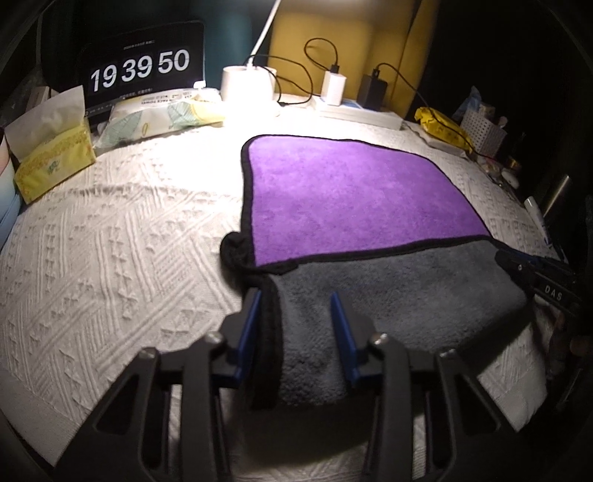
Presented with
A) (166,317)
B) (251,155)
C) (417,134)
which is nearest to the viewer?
(166,317)

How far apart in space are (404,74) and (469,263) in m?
0.422

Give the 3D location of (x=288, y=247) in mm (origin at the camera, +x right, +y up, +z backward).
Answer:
(-4, -5, -156)

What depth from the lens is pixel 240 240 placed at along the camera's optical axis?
0.152 meters

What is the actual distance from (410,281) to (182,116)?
1.022 feet

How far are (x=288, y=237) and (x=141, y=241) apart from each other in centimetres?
11.3

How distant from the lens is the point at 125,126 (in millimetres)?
200

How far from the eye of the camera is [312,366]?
3.49 inches

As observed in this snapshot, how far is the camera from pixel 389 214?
7.88 inches

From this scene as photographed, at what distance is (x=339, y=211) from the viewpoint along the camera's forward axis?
19.0 cm

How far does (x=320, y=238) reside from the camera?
0.547 feet

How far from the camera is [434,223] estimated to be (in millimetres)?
204

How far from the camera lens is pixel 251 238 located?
0.156 metres

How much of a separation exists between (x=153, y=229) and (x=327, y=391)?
0.160m

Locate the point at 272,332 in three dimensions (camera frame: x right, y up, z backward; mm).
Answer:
(-10, -42, -97)

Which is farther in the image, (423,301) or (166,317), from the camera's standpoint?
(423,301)

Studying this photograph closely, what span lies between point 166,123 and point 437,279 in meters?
0.339

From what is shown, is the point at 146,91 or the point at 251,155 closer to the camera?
the point at 251,155

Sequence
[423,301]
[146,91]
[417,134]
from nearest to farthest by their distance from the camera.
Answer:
1. [423,301]
2. [146,91]
3. [417,134]

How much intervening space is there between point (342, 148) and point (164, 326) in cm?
27.0

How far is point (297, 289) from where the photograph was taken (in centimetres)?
12.5

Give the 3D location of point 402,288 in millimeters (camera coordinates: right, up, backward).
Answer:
(75, -34, -143)

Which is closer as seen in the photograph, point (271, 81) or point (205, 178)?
point (205, 178)
